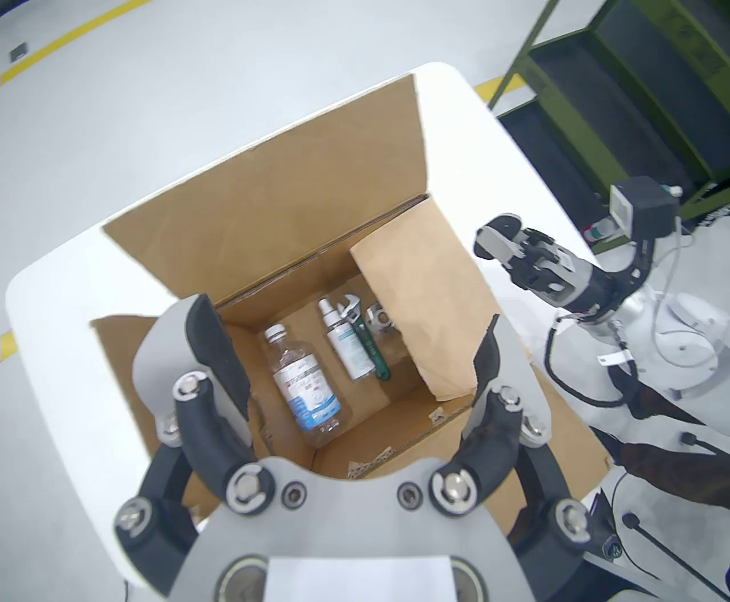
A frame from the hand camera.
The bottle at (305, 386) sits 38 cm from the camera.
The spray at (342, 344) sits 42 cm from the camera.
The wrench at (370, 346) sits 43 cm from the camera.
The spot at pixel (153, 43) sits 127 cm from the camera.
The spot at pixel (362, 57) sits 130 cm from the camera.
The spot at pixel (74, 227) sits 107 cm from the camera.
